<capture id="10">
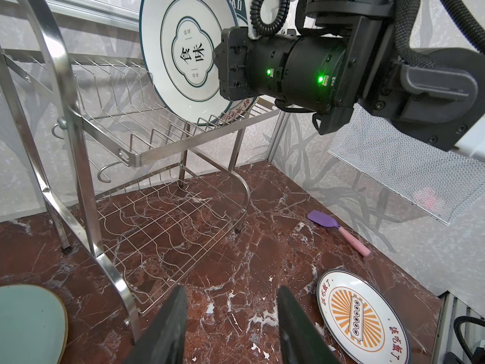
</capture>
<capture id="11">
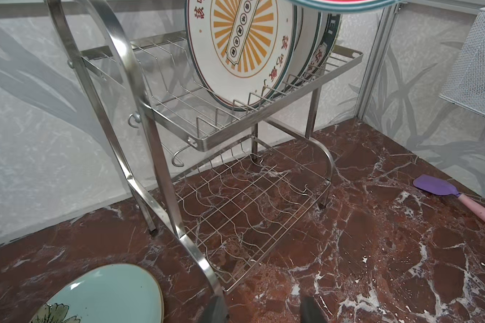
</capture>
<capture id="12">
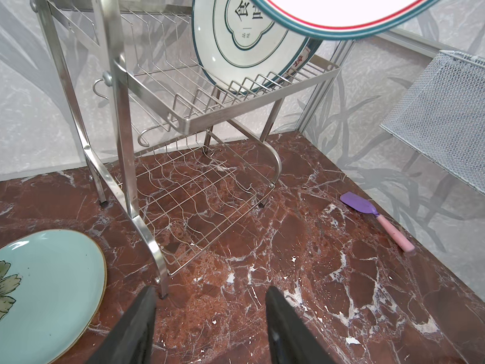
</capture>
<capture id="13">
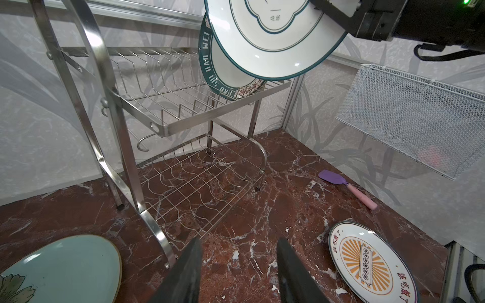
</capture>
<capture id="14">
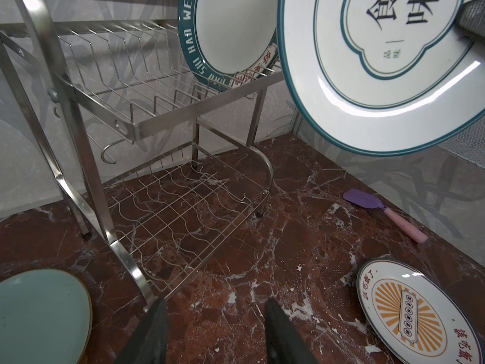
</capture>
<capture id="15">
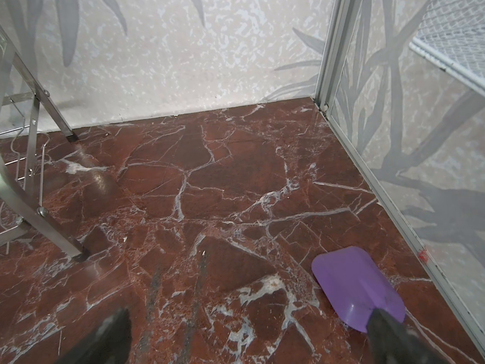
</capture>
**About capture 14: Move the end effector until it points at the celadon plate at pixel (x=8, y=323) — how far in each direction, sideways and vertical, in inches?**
Slide 12.2 inches to the left and 8.9 inches down.

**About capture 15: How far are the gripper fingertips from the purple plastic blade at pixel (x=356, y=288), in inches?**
About 7.6 inches from the purple plastic blade at pixel (x=356, y=288).

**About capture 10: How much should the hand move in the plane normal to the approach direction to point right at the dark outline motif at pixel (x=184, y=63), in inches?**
Translate 3.2 inches to the left and 3.9 inches up.

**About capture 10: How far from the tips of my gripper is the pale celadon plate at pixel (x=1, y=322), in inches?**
approx 16.9 inches

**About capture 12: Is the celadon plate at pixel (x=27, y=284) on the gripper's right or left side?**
From what I can see, left.

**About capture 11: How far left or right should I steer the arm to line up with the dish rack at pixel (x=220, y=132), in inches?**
Best guess: 1.4 inches to the left.

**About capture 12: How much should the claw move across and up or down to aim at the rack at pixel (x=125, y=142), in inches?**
3.2 inches to the left and 1.3 inches up in the tool frame.

